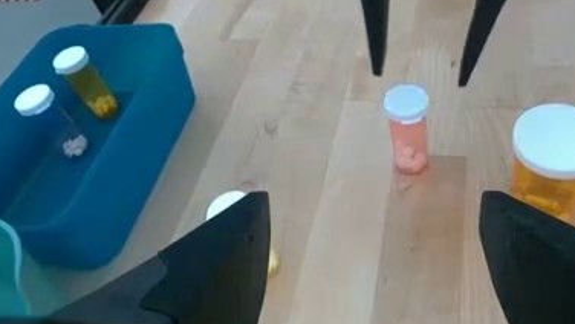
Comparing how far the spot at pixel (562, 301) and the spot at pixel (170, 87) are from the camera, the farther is the spot at pixel (170, 87).
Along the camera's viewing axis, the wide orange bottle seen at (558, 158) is 0.232 metres out.
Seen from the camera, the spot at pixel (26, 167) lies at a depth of 0.412 metres.
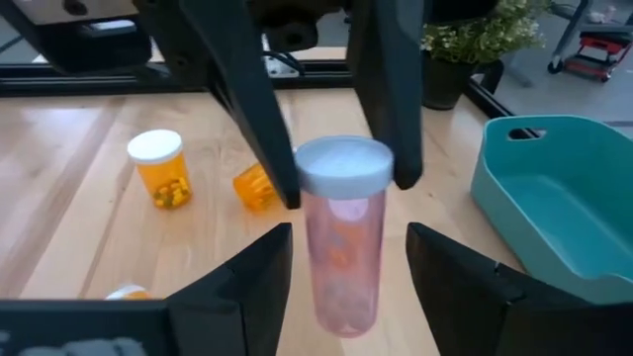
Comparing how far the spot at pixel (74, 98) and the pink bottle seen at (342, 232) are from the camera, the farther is the spot at pixel (74, 98).
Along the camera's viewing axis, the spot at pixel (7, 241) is 0.274 metres out.
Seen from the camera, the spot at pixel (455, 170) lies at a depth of 0.384 metres.
